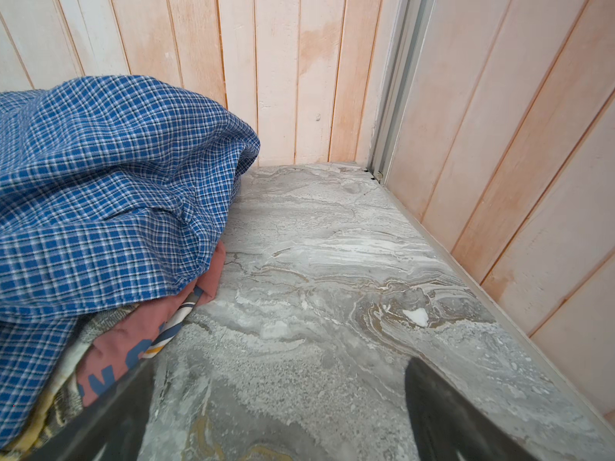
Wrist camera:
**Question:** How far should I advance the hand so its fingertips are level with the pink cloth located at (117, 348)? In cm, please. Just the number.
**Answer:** 5.6

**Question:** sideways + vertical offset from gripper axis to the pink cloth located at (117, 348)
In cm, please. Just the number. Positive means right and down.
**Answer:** (-10.3, 5.5)

